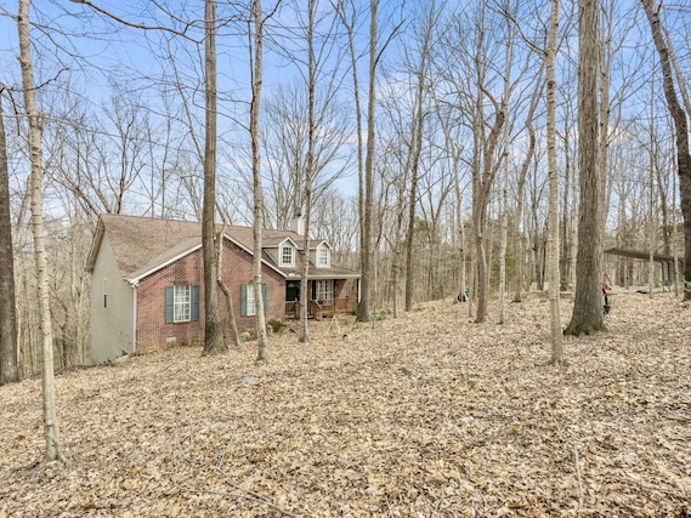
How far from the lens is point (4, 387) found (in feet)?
30.7

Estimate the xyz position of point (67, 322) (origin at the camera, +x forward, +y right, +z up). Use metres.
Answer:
(22.46, -16.64, -3.79)

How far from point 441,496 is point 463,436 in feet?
3.17

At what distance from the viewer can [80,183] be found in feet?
65.2

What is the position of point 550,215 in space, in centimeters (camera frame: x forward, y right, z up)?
(516, 298, 63)

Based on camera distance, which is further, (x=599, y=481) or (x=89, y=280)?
(x=89, y=280)

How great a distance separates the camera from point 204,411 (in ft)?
17.3

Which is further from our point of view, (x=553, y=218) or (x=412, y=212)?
(x=412, y=212)

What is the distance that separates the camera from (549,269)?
5.15 metres

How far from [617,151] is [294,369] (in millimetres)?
26578

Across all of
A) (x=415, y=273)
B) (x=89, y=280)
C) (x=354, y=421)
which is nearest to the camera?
(x=354, y=421)

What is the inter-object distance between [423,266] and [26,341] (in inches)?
1100

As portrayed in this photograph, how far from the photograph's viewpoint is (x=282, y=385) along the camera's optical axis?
6.18 meters

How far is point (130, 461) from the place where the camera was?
13.1 feet

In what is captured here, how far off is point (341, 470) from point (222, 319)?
46.5ft

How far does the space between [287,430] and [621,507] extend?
3186mm

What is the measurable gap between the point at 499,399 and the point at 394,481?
6.71ft

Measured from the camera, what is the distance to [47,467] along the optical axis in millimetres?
3970

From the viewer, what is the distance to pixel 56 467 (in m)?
3.96

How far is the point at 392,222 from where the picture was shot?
2895cm

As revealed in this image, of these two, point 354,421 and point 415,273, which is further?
point 415,273

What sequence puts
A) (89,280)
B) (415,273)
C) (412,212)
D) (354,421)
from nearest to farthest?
(354,421) < (412,212) < (89,280) < (415,273)

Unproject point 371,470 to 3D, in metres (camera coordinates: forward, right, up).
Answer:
(3.23, 0.23, -1.88)
